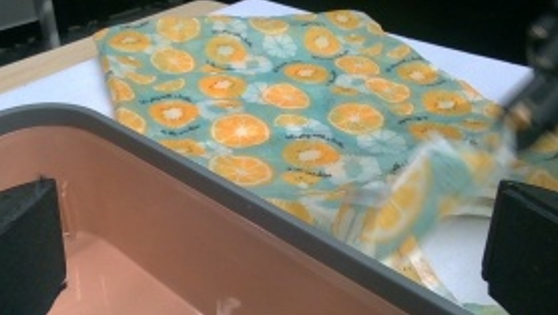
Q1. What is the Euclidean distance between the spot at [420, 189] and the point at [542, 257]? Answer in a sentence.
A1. In the real scene, the spot at [420, 189] and the point at [542, 257] are separated by 172 millimeters, point to point.

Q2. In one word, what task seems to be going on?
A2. Folding

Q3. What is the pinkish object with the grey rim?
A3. A bin or tub

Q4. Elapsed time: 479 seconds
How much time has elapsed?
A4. 479 seconds

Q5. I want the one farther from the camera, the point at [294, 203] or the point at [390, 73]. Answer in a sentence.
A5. Between the point at [294, 203] and the point at [390, 73], the more distant from the lens is the point at [390, 73].

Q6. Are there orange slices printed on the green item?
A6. Yes, it has orange slices printed on it.

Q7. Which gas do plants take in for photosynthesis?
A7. Carbon dioxide

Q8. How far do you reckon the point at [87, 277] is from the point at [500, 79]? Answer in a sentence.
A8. In the real scene, the point at [87, 277] and the point at [500, 79] are separated by 469 millimeters, point to point.

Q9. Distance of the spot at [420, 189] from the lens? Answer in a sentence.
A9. The spot at [420, 189] is at a depth of 248 millimeters.

